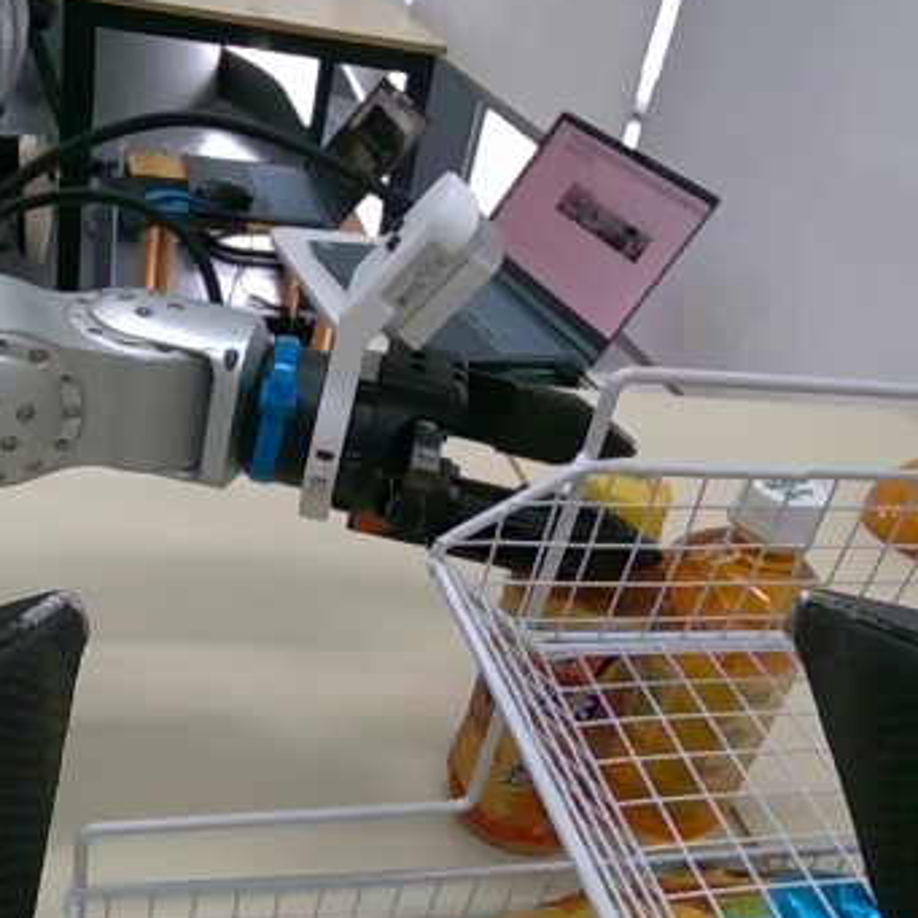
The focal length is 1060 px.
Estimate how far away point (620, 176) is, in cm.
123.9
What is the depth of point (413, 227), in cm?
32.1
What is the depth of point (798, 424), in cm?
77.7
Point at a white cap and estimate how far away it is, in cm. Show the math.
Pixel: (782, 510)
Edge pixels: (730, 515), (822, 515)
Span in pixels = 822 - 730 = 92 px
Real span ≈ 3.2 cm
Depth = focal length × real span / span in pixels = 1060 × 3.2 / 92 = 36.9 cm
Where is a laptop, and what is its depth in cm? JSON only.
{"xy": [596, 219], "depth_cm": 123.7}
